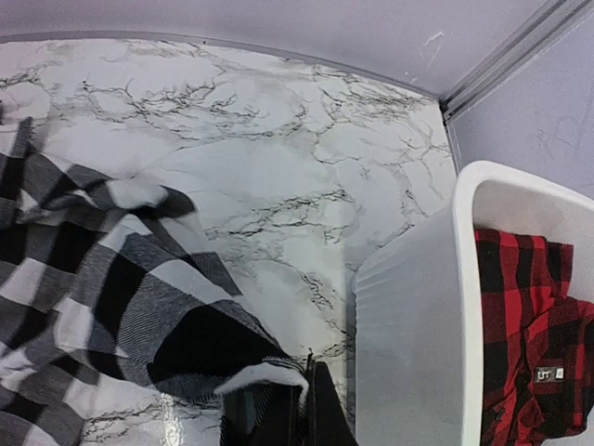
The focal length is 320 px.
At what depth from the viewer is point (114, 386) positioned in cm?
20.6

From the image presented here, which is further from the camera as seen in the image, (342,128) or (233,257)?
(342,128)

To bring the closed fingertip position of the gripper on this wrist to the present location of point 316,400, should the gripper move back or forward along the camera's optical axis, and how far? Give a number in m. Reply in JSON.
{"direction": "back", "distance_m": 0.022}

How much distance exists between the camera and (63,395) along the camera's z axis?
0.615ft

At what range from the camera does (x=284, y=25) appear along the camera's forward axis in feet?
1.11

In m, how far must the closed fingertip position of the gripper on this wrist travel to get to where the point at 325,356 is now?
0.19

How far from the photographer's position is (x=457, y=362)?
0.401 ft

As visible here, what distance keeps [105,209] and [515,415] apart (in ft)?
1.38

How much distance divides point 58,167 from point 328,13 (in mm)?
327

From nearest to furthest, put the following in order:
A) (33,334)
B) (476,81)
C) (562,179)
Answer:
(33,334) < (562,179) < (476,81)

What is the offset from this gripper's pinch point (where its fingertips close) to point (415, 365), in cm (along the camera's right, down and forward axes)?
(7.2, 3.2, 6.8)

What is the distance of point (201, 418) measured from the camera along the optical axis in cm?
21.9

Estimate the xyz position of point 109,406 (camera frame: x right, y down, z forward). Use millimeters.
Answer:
(-145, 149, 199)

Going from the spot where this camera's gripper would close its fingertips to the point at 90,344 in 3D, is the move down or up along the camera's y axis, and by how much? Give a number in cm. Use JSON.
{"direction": "down", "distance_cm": 3.6}

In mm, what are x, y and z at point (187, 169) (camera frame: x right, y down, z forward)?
(-93, -46, 280)

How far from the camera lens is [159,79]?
29.9cm

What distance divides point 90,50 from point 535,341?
57.0cm

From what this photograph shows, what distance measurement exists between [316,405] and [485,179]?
0.485ft

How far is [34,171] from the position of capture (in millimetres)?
215

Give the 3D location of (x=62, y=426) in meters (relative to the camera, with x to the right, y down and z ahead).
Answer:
(-0.186, 0.169, 0.179)

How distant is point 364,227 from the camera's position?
0.32 m

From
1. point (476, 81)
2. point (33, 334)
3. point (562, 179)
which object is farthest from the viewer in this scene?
point (476, 81)

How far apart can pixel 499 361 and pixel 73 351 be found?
0.33 meters

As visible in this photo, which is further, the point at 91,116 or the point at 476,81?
the point at 476,81

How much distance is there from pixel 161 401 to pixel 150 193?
16.9 centimetres

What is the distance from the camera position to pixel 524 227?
0.23 m
